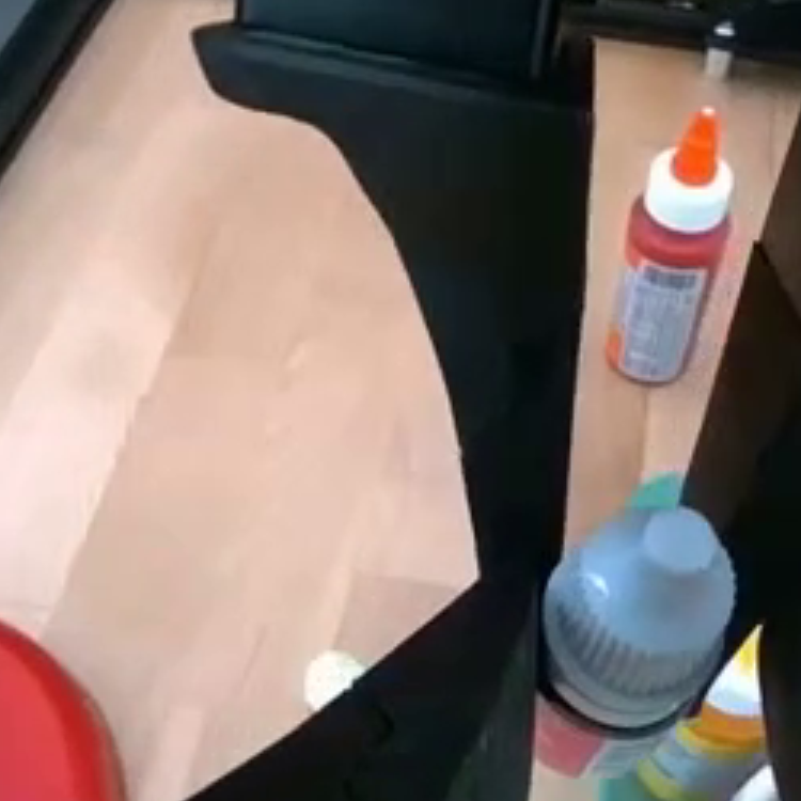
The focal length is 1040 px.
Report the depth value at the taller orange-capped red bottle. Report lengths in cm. 34.5
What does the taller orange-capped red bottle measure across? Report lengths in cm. 3.3
